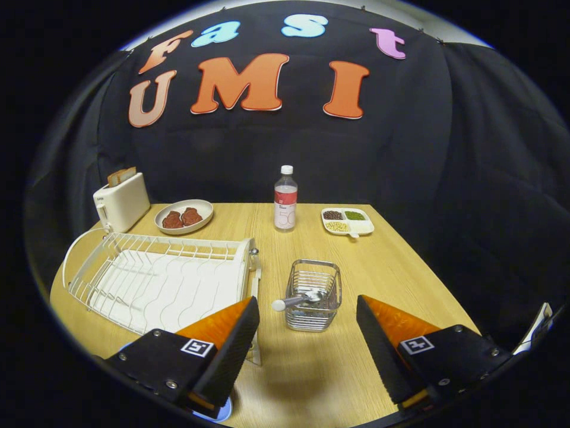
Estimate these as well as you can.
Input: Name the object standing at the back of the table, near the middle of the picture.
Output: A bottle with a white cap.
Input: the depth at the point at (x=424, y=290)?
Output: 29.9 cm from the camera.
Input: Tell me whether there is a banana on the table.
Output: No, there isn't.
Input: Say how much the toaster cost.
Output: Can't tell from the photo.
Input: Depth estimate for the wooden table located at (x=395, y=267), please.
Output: It's 37.9 cm away.
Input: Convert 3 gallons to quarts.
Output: 12 quarts.
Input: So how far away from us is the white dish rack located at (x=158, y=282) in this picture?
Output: About 30.1 cm.
